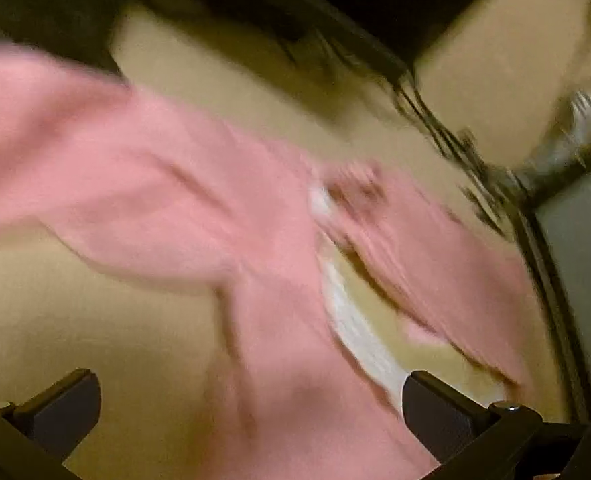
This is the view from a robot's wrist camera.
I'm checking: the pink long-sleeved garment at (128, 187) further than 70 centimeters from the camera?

no

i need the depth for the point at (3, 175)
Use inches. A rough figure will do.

Approximately 9 inches.

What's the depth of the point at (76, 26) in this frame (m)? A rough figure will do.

I'd say 0.26 meters.

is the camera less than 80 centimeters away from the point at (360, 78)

yes

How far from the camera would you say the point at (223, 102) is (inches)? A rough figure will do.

About 15 inches from the camera.

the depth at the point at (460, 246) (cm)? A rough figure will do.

The depth is 51 centimeters.

